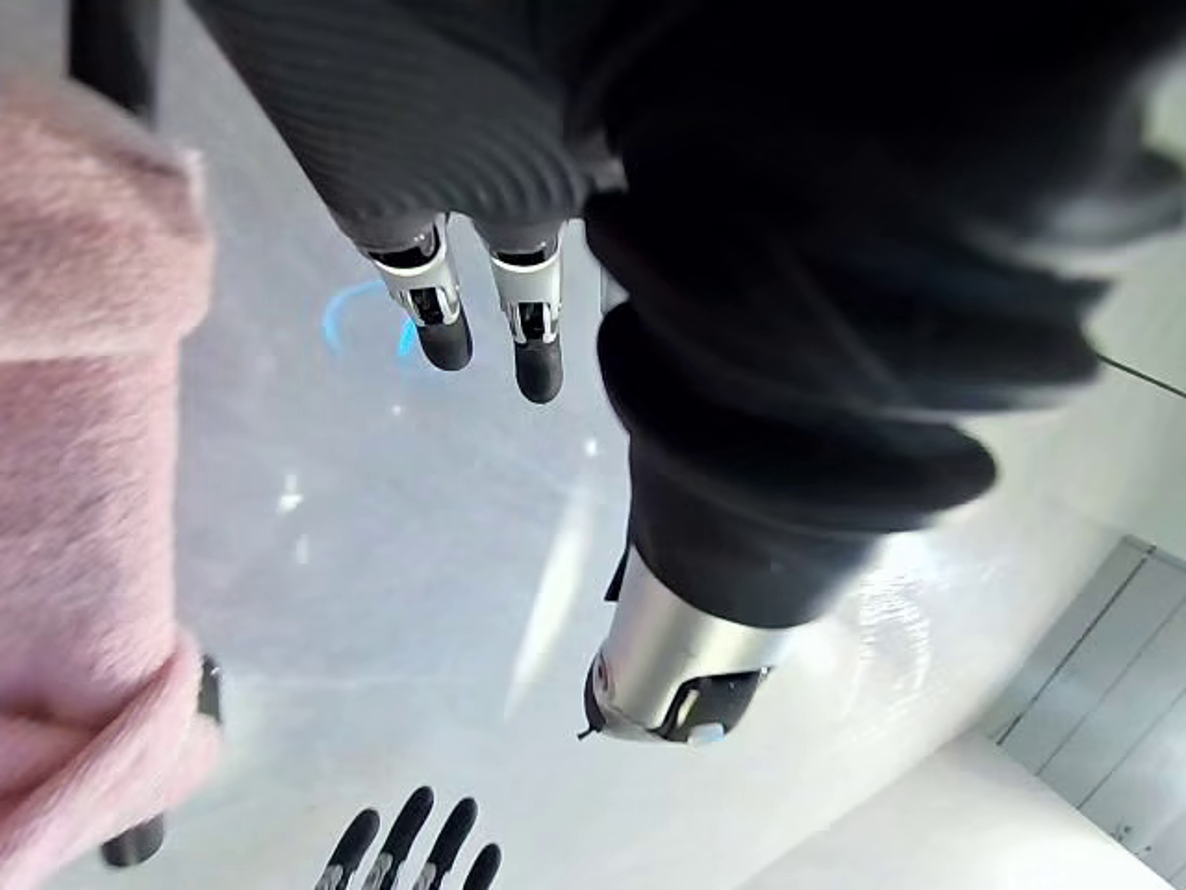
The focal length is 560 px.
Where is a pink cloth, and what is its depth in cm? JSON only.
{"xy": [82, 464], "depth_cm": 10.8}
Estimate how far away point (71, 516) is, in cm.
11.2
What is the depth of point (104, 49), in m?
0.110
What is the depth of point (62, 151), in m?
0.091
